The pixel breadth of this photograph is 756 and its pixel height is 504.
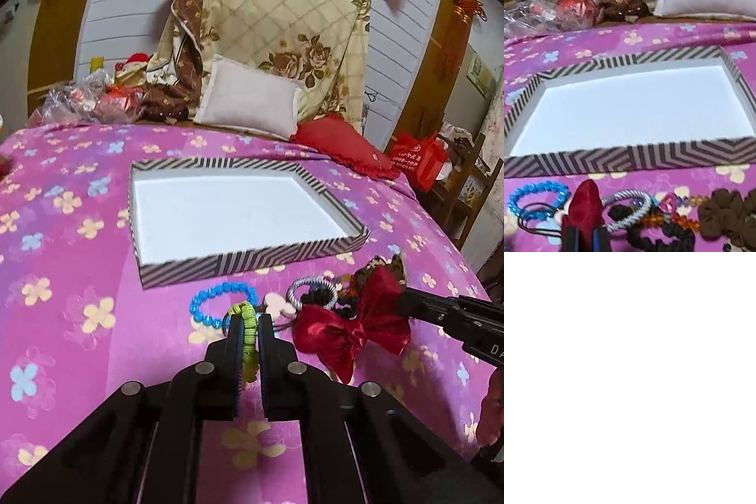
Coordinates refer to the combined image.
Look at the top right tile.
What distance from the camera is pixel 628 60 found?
0.43m

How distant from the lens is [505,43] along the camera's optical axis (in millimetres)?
858

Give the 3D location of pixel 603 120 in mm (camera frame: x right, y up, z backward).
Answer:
(-36, 7, -350)

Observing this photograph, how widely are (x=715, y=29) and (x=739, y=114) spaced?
0.32 meters

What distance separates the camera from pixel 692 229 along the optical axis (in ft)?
0.66

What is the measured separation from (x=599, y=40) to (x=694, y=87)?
34.3cm

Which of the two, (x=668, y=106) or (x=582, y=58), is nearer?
(x=668, y=106)

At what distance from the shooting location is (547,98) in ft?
1.43

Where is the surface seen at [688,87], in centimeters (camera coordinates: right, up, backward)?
(8.8, 5.8, -37.9)

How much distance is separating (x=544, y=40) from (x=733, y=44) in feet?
1.93

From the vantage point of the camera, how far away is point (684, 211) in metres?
0.22

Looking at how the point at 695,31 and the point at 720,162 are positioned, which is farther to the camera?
the point at 695,31

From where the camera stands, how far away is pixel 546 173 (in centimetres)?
28.0

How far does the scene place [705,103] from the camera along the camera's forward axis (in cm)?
34.3

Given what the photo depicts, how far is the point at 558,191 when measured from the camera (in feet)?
0.86

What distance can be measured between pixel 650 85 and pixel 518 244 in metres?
0.29

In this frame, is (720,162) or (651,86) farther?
(651,86)
